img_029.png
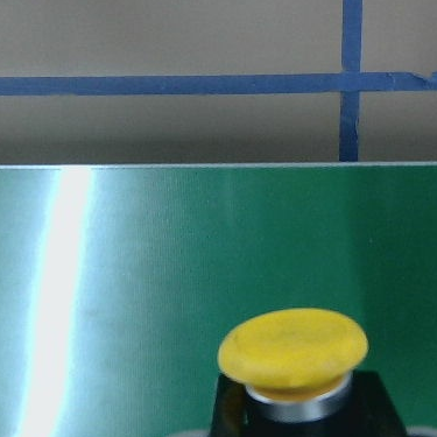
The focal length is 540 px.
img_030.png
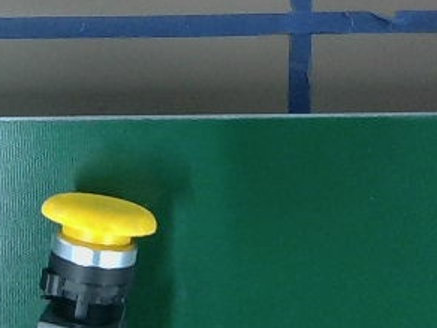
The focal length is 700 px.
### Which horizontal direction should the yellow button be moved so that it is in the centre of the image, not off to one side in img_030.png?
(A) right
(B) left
(A) right

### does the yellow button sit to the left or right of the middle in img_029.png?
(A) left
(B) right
(B) right

